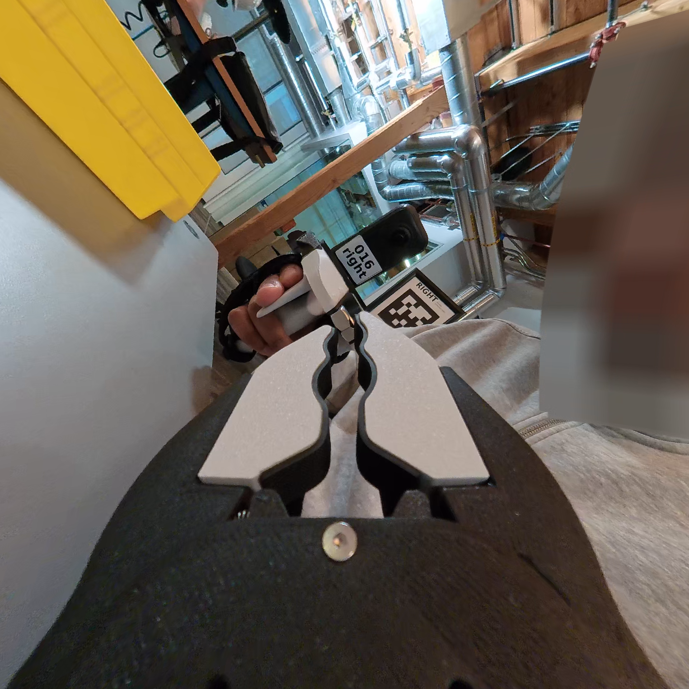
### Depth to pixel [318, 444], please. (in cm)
Approximately 7.2 centimetres

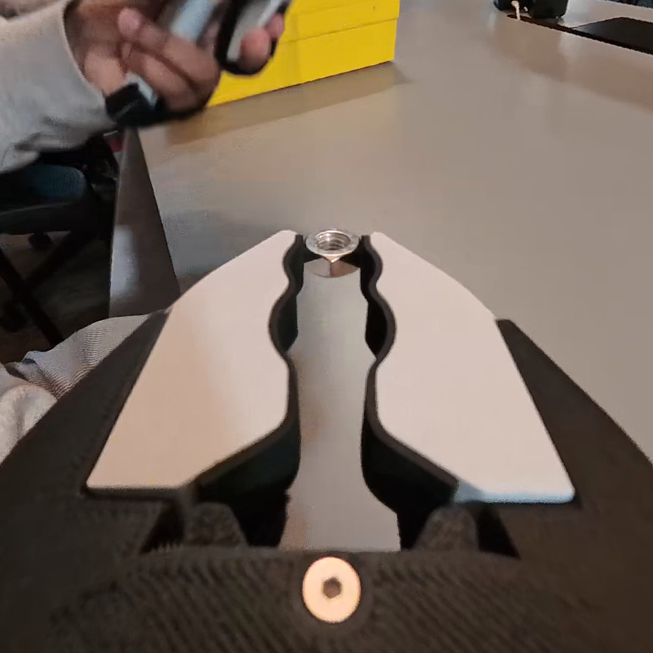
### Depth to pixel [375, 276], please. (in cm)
Approximately 11.0 centimetres

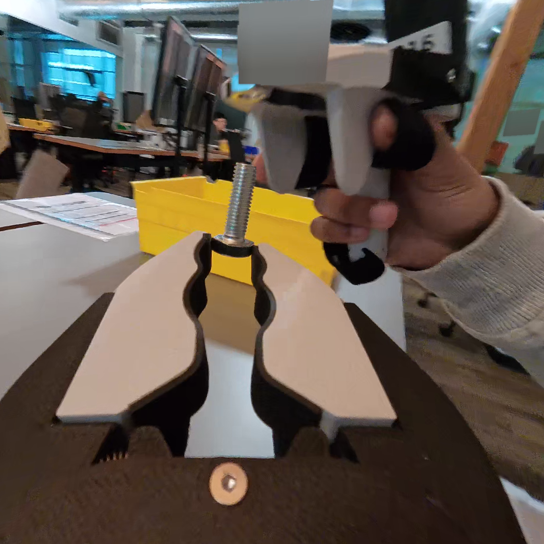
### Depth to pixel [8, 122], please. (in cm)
Approximately 392.6 centimetres

